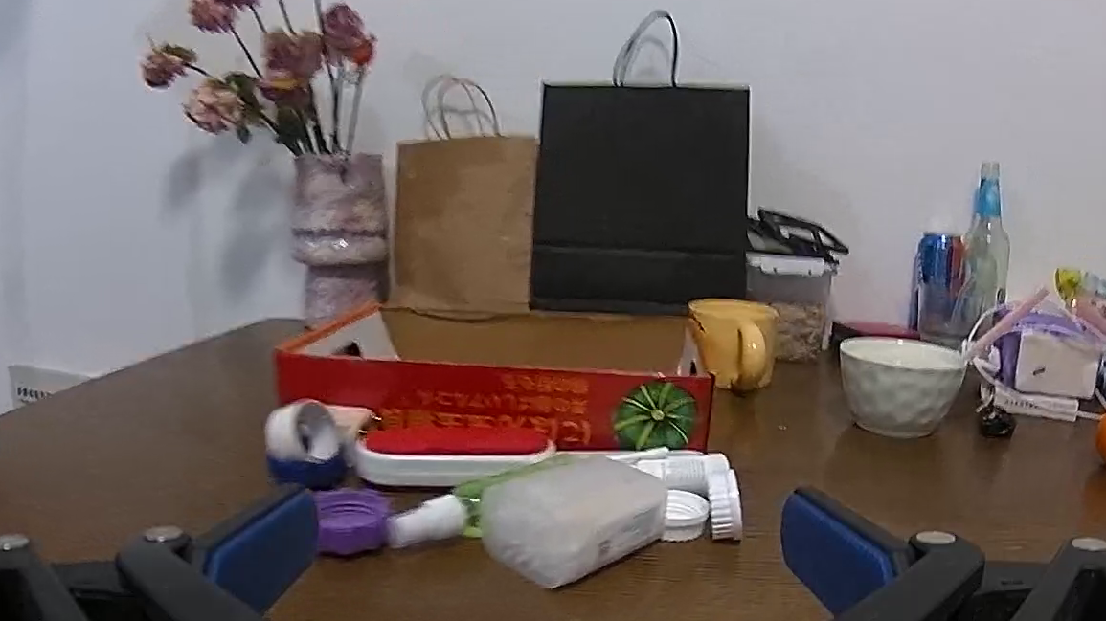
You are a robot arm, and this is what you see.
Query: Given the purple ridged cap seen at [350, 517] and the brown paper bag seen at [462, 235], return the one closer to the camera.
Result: purple ridged cap
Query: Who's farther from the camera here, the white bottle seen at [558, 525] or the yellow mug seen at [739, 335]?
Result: yellow mug
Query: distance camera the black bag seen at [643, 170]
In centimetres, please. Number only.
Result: 81.6
